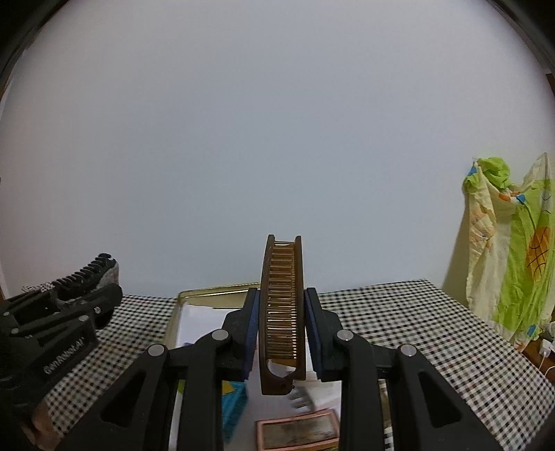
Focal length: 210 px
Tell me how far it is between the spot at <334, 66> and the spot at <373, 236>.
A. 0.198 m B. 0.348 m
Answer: B
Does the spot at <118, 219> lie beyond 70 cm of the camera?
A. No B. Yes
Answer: A
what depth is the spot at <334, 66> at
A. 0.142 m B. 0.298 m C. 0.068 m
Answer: B
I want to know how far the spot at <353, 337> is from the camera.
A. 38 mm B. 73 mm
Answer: B
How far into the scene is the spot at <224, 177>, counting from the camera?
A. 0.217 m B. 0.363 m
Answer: B
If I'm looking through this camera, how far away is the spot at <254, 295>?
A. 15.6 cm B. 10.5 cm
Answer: B
